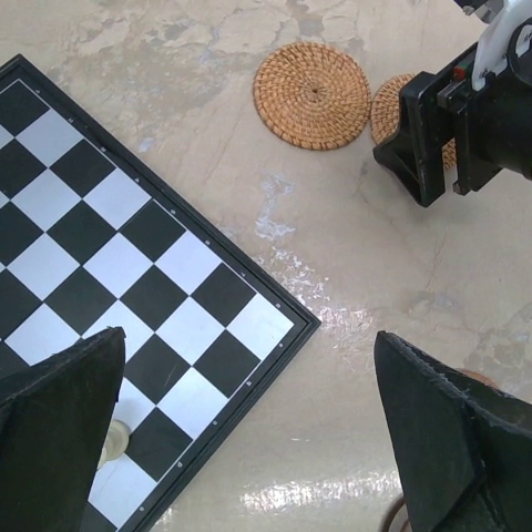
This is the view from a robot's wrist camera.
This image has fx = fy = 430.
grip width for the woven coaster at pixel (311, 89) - 106mm
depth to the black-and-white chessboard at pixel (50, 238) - 309mm
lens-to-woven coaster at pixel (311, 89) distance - 385mm
